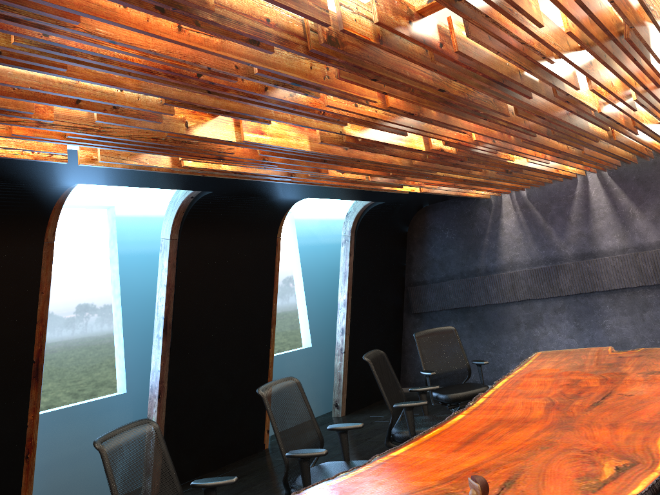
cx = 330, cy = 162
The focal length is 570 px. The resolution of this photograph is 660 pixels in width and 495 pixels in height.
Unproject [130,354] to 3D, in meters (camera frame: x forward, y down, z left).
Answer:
(6.78, 2.30, 2.39)

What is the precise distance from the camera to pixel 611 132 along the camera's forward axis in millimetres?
5960

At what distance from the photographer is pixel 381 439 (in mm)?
6946

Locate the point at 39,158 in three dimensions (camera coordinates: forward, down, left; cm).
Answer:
(372, -3, 191)

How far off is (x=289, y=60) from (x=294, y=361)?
271 inches

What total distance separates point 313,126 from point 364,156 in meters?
1.26

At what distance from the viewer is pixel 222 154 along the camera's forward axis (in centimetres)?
422

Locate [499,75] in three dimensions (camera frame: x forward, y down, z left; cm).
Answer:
(342, -53, -103)

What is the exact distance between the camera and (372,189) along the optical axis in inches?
262

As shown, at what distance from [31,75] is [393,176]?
4005mm

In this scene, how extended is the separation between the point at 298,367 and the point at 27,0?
7.82 metres

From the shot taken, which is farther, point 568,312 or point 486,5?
point 568,312

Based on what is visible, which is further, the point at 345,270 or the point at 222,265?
the point at 345,270

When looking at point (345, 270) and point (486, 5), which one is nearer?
point (486, 5)

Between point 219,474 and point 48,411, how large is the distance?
202 cm

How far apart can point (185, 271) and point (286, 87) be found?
3889 millimetres

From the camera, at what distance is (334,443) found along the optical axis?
7.08m

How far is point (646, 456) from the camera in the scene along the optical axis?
105 inches

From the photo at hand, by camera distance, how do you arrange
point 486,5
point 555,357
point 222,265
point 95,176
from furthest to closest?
point 222,265 → point 555,357 → point 95,176 → point 486,5

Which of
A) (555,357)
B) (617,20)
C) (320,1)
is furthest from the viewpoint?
(555,357)

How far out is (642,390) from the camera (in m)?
3.94

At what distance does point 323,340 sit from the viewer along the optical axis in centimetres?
942

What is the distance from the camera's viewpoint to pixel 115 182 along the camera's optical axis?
16.5 feet
